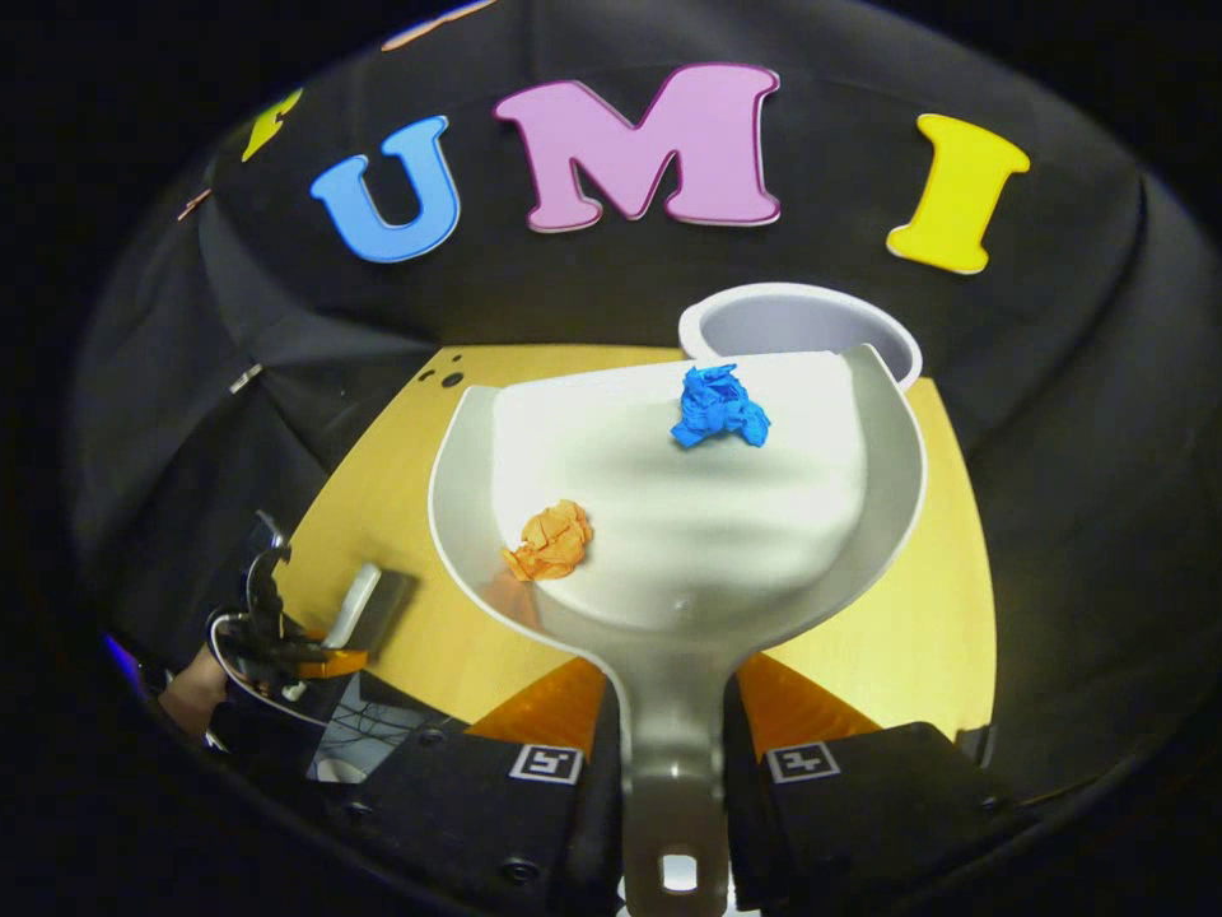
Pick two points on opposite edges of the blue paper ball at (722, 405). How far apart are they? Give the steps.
Real size ≈ 3.5 cm
Edge pixels: (679, 407), (758, 405)
Apparent size = √((758 − 679)² + (407 − 405)²) = 79 px
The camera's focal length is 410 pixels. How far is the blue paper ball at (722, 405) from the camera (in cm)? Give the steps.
Depth = focal length × real size ÷ apparent size = 410 × 3.5 ÷ 79 = 18.2 cm
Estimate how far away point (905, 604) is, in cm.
33.9
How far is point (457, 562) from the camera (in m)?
0.137
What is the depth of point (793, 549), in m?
0.154
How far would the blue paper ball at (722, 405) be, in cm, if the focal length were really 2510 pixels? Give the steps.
Depth = focal length × real size ÷ apparent size = 2510 × 3.5 ÷ 79 = 111.2 cm
